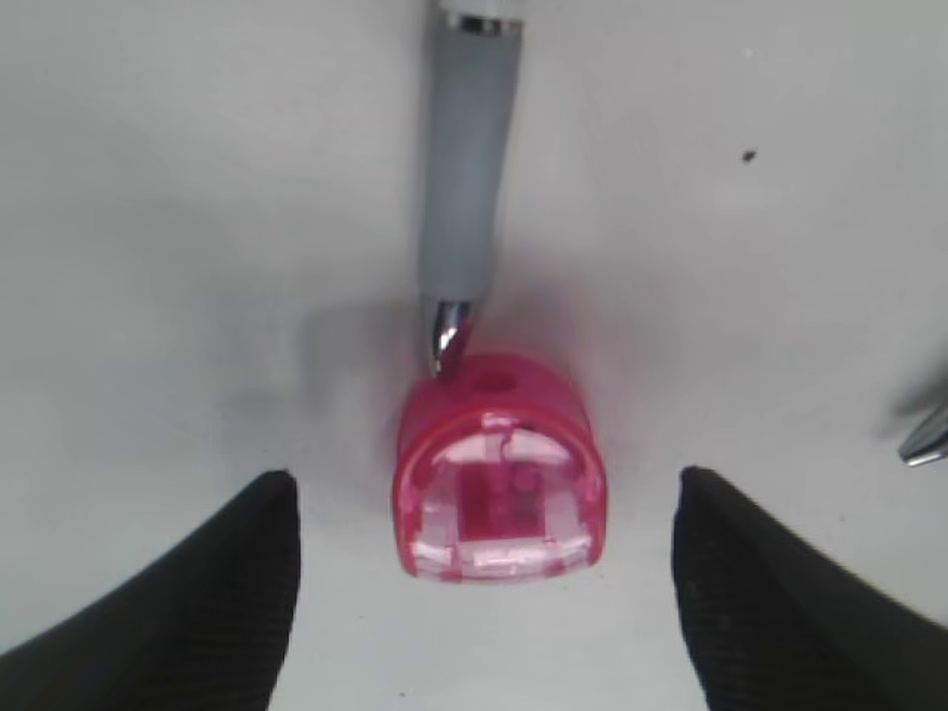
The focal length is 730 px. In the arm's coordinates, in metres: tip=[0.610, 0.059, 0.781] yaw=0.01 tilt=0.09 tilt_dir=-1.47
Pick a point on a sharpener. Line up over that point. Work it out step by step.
Sharpener: pixel (499, 480)
Going straight down, the gripper lands at: (488, 522)
Offset right in the picture ≈ 0.002 m
Offset up in the picture ≈ 0.009 m
Picture right, in the arm's axes = (cos(yaw), sin(yaw)) = (cos(0.01), sin(0.01)) = (1.000, 0.010)
Picture up, in the arm's axes = (-sin(yaw), cos(yaw)) = (-0.010, 1.000)
Move = offset right × picture right + offset up × picture up = 0.002 × (1.000, 0.010) + 0.009 × (-0.010, 1.000) = (0.002, 0.009) m
Goal = tip + move = (0.610, 0.059) + (0.002, 0.009) = (0.612, 0.068) m
Length of the move = √(0.002² + 0.009²) = 0.009 m
Lined up already (within 0.02 m)? 0.009 < 0.02, so yes
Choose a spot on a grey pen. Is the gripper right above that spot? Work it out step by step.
Grey pen: pixel (467, 178)
Going straight down, the gripper lands at: (488, 522)
Offset right in the picture ≈ -0.003 m
Offset up in the picture ≈ 0.055 m
Picture right, in the arm's axes = (cos(yaw), sin(yaw)) = (cos(0.01), sin(0.01)) = (1.000, 0.010)
Picture up, in the arm's axes = (-sin(yaw), cos(yaw)) = (-0.010, 1.000)
Move = offset right × picture right + offset up × picture up = -0.003 × (1.000, 0.010) + 0.055 × (-0.010, 1.000) = (-0.004, 0.055) m
Goal = tip + move = (0.610, 0.059) + (-0.004, 0.055) = (0.606, 0.114) m
Length of the move = √((-0.004)² + 0.055²) = 0.055 m
Lined up (within 0.02 m)? 0.055 ≥ 0.02, so no
